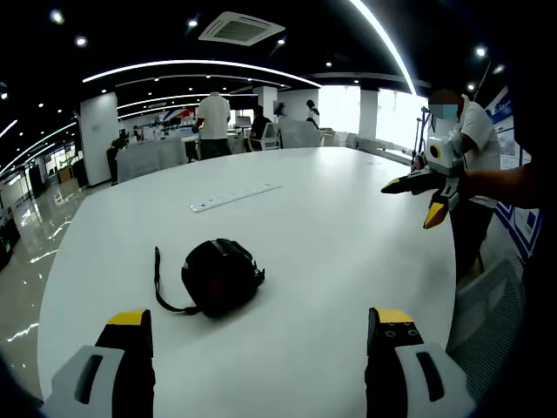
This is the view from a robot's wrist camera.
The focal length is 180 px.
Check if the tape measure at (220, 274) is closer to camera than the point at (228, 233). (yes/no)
yes
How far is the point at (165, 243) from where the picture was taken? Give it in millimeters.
I'd say 328 mm.
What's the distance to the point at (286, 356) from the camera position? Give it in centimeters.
It's 16.2 cm away.
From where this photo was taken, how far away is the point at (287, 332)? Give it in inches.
The depth is 7.5 in.
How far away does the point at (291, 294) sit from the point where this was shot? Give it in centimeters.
24.0 cm or so.
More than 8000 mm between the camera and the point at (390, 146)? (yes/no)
no
